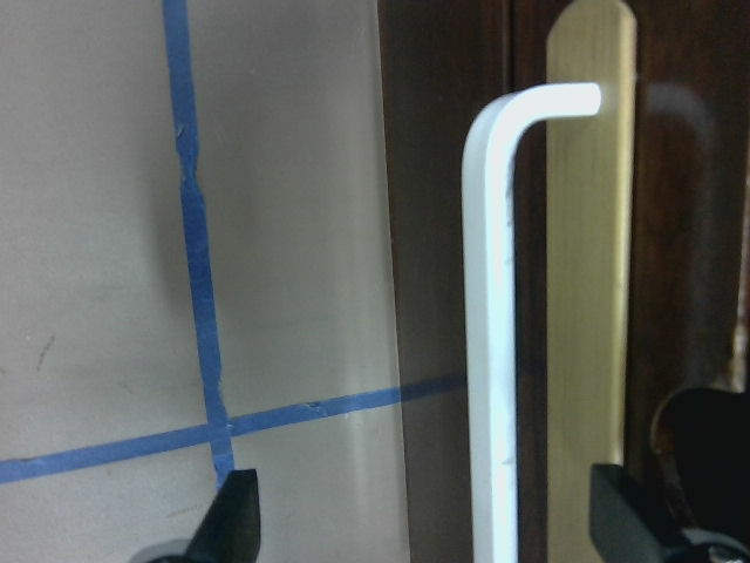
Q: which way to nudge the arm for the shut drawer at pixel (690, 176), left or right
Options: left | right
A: right
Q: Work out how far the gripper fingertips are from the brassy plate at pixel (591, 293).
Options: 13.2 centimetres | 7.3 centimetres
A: 7.3 centimetres
